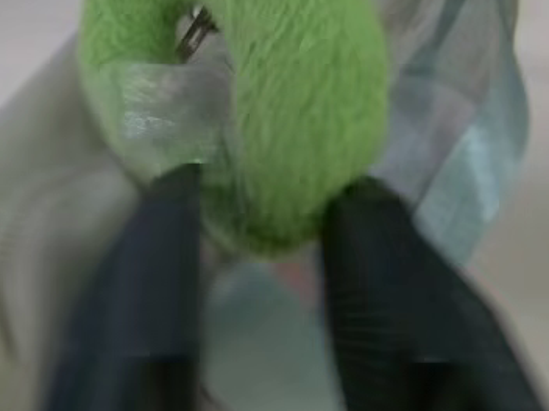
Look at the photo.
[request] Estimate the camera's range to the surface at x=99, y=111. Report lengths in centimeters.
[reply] 10.7cm.
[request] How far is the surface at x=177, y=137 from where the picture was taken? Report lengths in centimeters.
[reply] 10.1cm.
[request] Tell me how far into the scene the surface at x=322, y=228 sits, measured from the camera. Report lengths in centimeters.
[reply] 8.8cm.
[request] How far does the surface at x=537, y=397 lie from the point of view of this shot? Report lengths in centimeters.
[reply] 6.5cm.
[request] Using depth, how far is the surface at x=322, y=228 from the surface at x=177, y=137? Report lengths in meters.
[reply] 0.030m.
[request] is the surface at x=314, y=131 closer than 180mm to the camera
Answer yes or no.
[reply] Yes.
